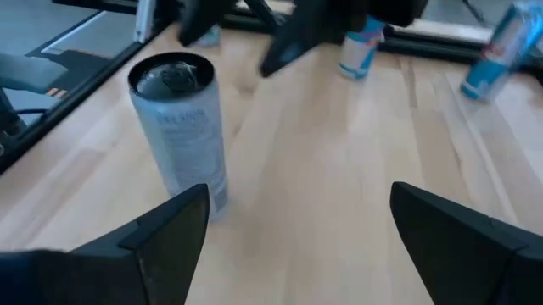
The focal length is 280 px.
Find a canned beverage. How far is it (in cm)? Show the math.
Pixel: (519, 30)
Opposite edges: (490, 41), (522, 61)
Span in the image = sqrt((522 - 490)^2 + (61 - 41)^2) = 38 px
Physical span ≈ 5.1 cm
Distance = focal length * physical span / span in the image = 280 * 5.1 / 38 = 37.6 cm
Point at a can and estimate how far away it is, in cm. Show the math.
Pixel: (172, 80)
Opposite edges: (149, 142), (221, 132)
Span in the image = sqrt((221 - 149)^2 + (142 - 132)^2) = 73 px
Physical span ≈ 5.1 cm
Distance = focal length * physical span / span in the image = 280 * 5.1 / 73 = 19.6 cm
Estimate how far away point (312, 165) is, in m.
0.33
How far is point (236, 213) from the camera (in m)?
0.28
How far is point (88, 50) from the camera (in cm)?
202.9
